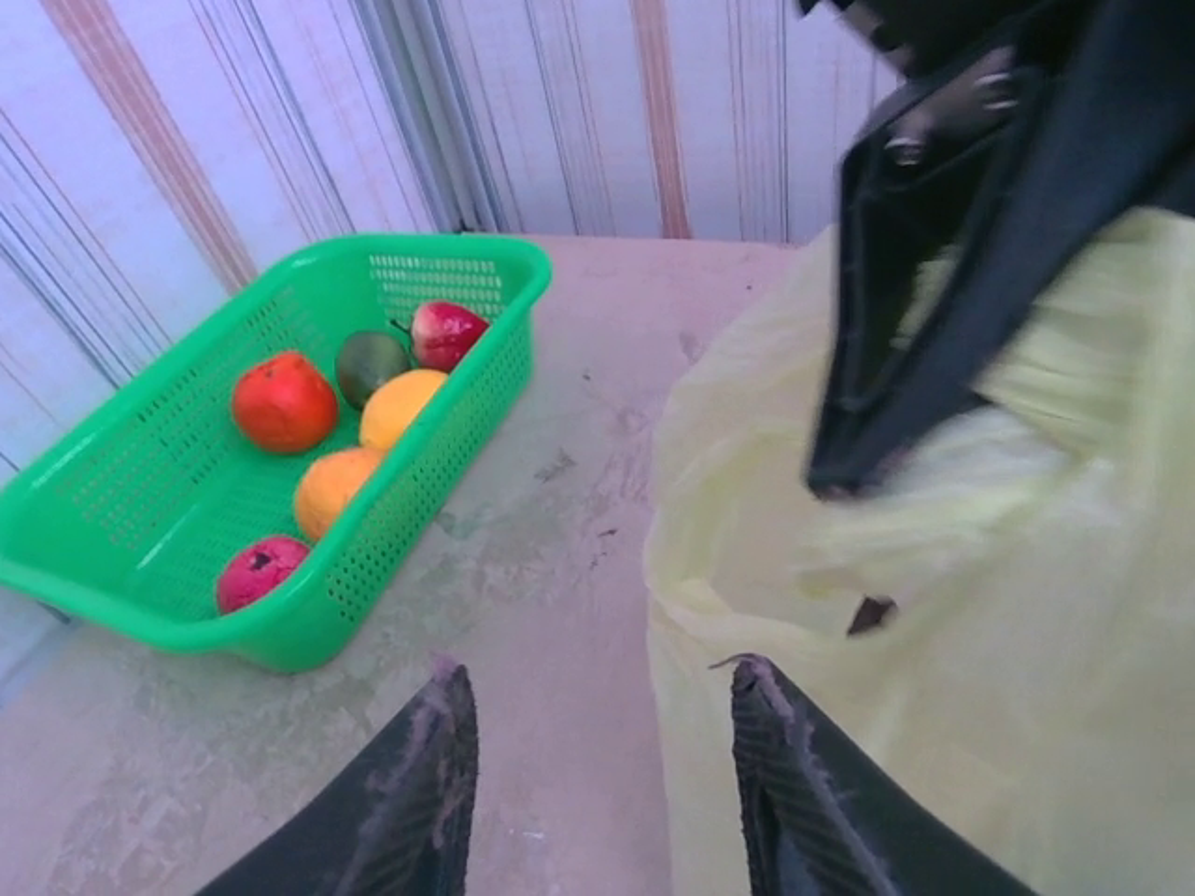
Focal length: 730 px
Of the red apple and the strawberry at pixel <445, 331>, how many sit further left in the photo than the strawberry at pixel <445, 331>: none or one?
One.

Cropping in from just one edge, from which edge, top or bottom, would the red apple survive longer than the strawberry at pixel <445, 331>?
Top.

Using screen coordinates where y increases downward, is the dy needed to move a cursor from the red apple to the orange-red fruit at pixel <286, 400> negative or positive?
Negative.

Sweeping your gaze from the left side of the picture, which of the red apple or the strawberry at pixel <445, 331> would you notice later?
The strawberry.

